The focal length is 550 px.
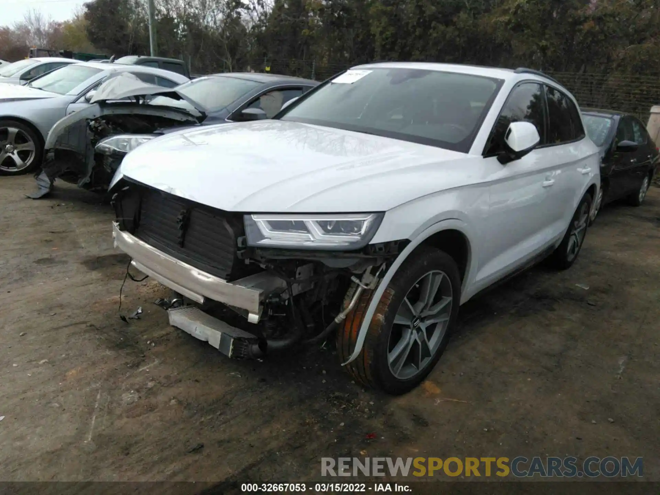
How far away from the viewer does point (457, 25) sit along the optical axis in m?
17.7

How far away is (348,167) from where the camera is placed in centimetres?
279

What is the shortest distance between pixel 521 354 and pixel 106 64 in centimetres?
865

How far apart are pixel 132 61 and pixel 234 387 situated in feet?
40.7

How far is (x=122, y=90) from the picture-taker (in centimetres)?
588

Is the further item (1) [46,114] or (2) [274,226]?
(1) [46,114]

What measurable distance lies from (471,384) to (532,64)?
50.2 ft

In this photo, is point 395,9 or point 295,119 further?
point 395,9

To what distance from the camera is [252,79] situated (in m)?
7.18

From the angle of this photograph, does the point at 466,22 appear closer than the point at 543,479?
No

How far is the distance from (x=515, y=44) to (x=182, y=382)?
16054 millimetres

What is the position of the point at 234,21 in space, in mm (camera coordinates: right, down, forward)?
(-4510, -10649, 25891)

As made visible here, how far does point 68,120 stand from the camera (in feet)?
19.7

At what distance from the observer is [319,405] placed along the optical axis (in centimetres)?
301

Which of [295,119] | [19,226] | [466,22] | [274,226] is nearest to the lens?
[274,226]

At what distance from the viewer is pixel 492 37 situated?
1736cm

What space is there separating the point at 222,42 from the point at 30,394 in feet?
85.0

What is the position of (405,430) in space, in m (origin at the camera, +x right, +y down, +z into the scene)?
(0.39, 0.96, 2.87)

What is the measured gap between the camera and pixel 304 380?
10.6 feet

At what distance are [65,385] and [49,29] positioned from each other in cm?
7585

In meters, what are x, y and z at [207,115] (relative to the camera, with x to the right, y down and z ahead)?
(-1.44, -1.54, 6.42)

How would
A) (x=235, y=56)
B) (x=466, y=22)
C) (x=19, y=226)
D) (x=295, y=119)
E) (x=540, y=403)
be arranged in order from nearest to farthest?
(x=540, y=403), (x=295, y=119), (x=19, y=226), (x=466, y=22), (x=235, y=56)

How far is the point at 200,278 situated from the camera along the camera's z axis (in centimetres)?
270
